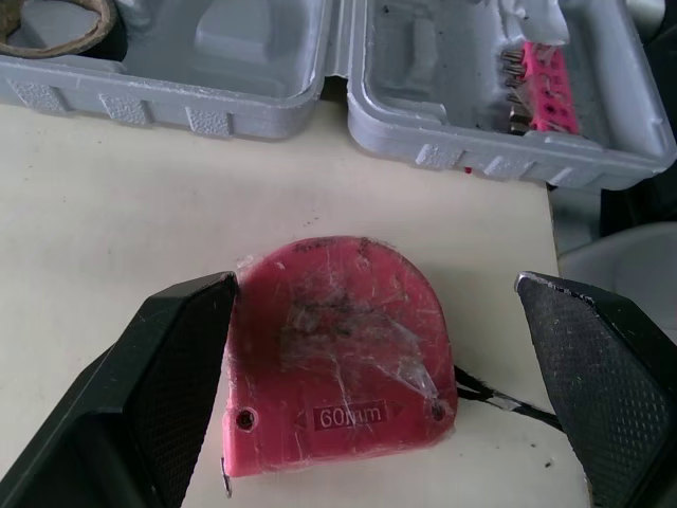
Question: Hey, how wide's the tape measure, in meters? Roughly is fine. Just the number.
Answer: 0.05

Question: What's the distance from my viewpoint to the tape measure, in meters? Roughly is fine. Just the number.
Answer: 0.10

